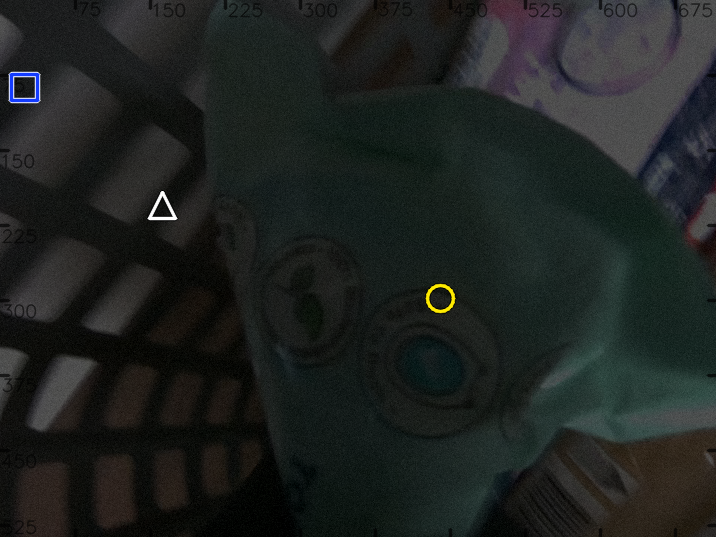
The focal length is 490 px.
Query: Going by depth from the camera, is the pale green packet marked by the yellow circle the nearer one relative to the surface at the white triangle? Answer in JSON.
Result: {"answer": true}
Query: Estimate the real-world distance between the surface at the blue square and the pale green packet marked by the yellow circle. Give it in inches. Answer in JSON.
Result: {"answer_in": 3.7}
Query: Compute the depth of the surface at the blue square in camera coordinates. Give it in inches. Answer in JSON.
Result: {"answer_in": 3.9}
